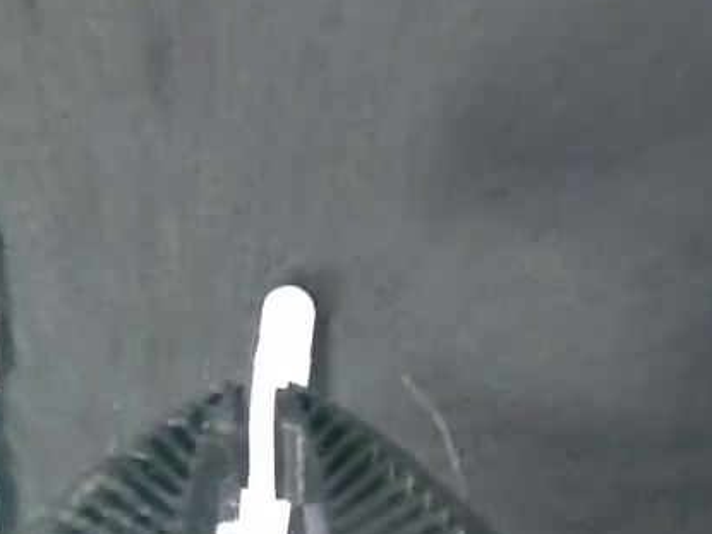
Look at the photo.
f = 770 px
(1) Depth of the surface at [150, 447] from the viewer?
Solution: 4.2 inches
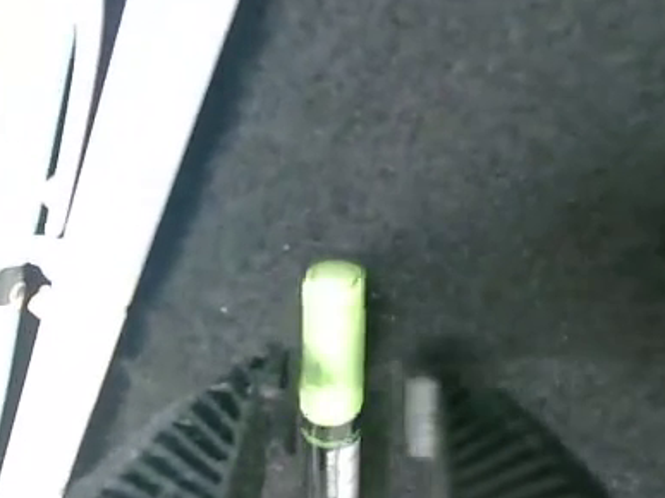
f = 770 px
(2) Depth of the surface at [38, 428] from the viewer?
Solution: 5.7 inches
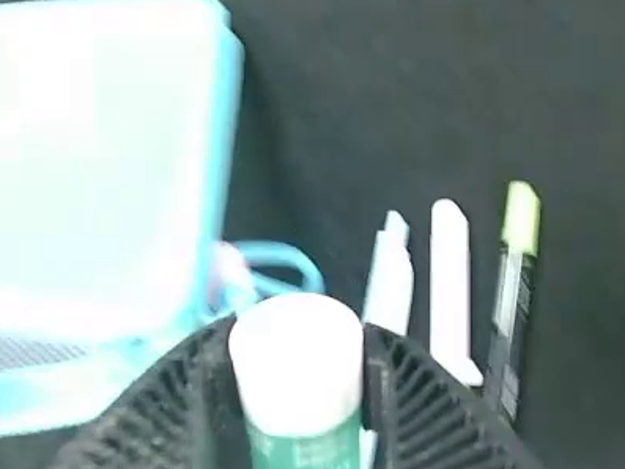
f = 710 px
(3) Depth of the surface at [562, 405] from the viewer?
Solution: 10.9 inches
